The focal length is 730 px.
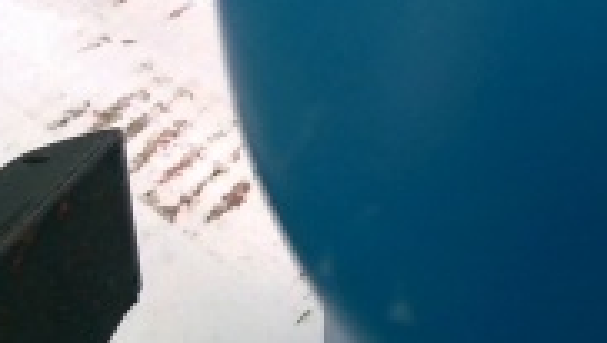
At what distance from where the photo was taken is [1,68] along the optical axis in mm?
265

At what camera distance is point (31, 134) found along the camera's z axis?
242 mm

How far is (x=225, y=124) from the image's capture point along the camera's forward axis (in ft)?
0.778

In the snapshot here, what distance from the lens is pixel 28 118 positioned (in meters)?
0.248

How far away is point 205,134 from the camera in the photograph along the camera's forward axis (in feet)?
0.772

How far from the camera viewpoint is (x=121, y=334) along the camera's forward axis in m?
0.193

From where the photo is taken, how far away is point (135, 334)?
0.631ft
